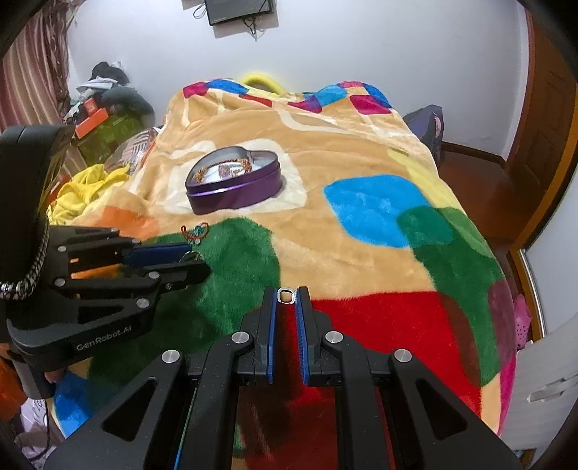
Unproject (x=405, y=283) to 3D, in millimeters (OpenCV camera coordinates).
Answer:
(80, 28, 126)

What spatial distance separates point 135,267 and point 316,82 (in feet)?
4.839

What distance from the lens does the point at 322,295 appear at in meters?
0.131

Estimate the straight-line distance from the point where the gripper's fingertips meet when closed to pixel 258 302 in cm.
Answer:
1.9

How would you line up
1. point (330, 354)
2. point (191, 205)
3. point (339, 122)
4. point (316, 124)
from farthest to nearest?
point (339, 122)
point (316, 124)
point (191, 205)
point (330, 354)

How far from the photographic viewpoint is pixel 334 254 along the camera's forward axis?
15.2 centimetres

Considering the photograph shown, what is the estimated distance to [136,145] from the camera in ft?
3.005

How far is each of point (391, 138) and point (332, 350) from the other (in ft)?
1.735

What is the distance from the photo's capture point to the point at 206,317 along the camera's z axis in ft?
0.448

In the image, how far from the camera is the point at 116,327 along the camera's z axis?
0.077m

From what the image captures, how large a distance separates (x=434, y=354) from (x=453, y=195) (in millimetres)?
222

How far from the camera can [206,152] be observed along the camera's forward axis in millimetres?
314

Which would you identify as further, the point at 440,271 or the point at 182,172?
the point at 182,172

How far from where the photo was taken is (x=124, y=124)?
1236 millimetres

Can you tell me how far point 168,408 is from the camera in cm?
4.3

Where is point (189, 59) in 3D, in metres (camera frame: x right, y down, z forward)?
(-0.636, -1.230, 1.061)

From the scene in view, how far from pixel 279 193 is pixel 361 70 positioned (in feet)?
4.505

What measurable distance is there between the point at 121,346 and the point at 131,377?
0.027 metres

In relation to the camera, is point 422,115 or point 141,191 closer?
point 141,191

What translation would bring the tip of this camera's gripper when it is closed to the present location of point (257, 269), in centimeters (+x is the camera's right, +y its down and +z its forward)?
(-1.8, -1.5, 2.6)

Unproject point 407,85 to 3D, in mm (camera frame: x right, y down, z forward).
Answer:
(814, -991, 1021)

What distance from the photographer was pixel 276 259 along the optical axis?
15.5 cm

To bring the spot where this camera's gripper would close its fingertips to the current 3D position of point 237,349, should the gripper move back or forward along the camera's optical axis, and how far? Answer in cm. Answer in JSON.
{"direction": "back", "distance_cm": 6.0}

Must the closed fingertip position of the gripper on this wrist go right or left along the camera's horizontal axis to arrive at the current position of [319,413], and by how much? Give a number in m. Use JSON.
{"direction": "right", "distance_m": 0.019}

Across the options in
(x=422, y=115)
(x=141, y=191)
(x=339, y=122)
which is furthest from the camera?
(x=422, y=115)

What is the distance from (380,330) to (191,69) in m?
1.734

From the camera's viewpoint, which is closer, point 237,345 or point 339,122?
point 237,345
